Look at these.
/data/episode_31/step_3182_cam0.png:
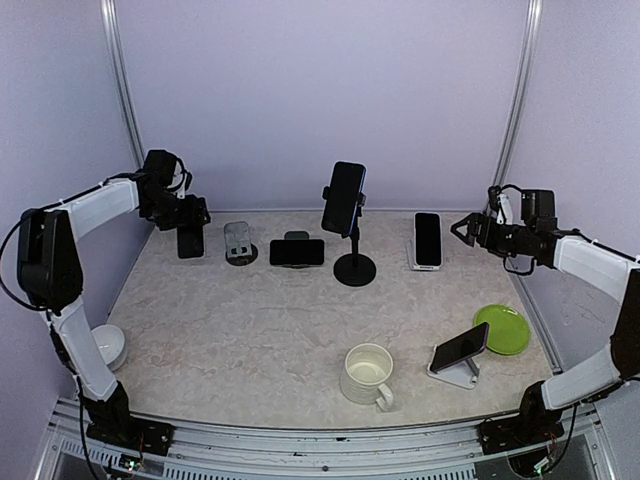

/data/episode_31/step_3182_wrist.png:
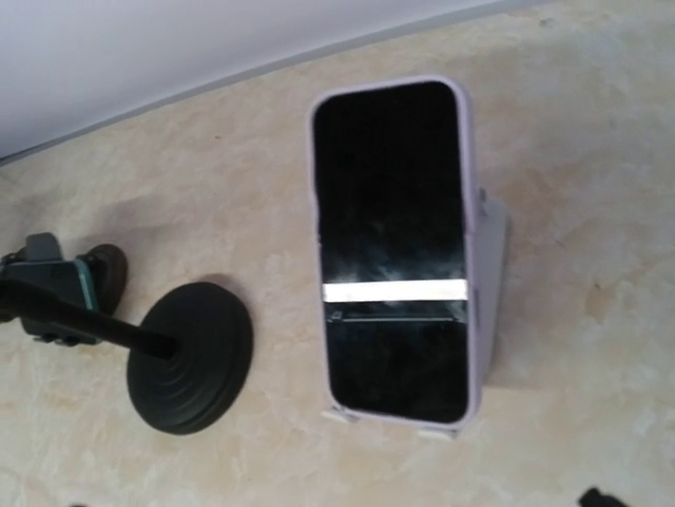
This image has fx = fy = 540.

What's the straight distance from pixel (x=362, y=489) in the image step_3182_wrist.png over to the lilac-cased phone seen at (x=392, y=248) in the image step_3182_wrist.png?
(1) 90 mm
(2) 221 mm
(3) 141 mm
(3)
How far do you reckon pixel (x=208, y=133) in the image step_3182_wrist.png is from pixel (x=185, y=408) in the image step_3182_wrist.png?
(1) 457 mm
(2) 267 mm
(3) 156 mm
(2)
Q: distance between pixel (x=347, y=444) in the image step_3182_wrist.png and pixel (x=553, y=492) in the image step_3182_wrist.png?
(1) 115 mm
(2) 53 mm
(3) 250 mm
(1)
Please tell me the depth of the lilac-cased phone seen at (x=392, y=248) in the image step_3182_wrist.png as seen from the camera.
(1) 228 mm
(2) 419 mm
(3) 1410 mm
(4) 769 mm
(1)
